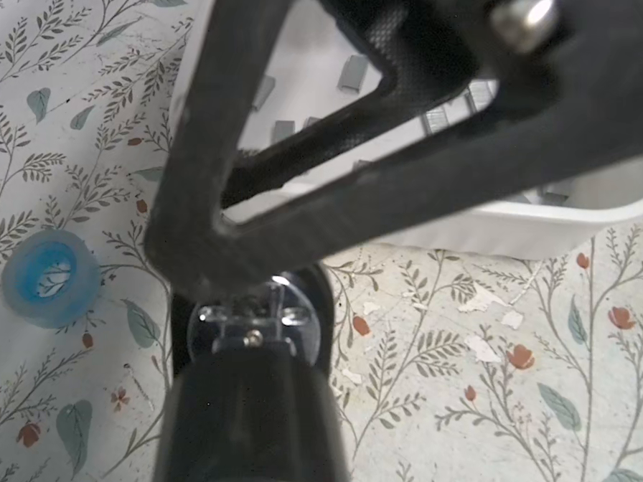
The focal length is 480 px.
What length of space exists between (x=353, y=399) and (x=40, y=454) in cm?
16.3

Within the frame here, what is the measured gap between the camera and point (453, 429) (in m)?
0.25

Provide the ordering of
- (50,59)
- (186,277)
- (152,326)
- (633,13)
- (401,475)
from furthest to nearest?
(50,59) > (152,326) > (401,475) > (186,277) > (633,13)

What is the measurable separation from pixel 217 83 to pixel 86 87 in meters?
0.33

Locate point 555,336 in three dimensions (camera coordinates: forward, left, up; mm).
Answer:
(274, -117, -46)

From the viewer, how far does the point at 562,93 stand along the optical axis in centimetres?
6.5

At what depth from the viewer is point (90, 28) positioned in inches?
14.35

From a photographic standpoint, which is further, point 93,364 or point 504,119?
point 93,364

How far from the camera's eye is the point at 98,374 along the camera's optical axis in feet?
0.82

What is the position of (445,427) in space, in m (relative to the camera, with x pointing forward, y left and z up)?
(0.251, -0.058, -0.085)

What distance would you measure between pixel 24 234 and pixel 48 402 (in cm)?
10.4

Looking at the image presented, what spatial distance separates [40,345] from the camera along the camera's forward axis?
0.25m

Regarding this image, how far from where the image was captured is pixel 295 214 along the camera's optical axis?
3.03 inches

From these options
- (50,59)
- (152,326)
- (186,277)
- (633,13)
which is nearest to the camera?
(633,13)

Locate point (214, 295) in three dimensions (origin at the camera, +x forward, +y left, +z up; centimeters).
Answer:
(8.3, 1.9, -0.9)

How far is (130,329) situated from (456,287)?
18.4 centimetres

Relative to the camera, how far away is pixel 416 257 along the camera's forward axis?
291 millimetres

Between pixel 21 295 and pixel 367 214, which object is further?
pixel 21 295

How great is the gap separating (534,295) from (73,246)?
25.8cm

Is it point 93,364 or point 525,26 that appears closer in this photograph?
point 525,26

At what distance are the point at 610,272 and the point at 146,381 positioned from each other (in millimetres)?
257

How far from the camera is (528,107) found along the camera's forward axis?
0.07 metres

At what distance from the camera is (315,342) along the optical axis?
4.05 inches
